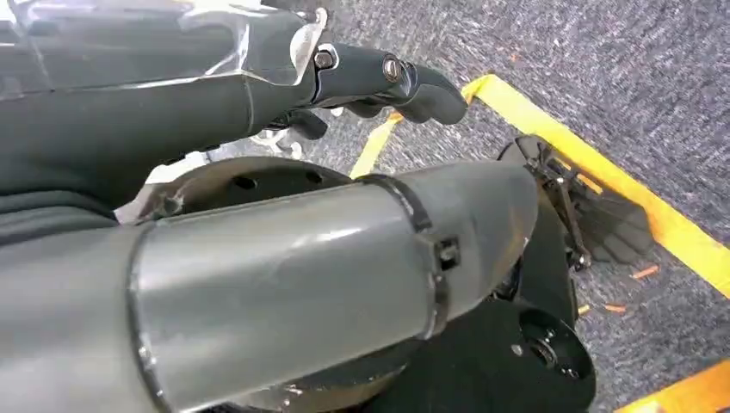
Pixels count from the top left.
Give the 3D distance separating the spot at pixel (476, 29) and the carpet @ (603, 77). 0.220 m
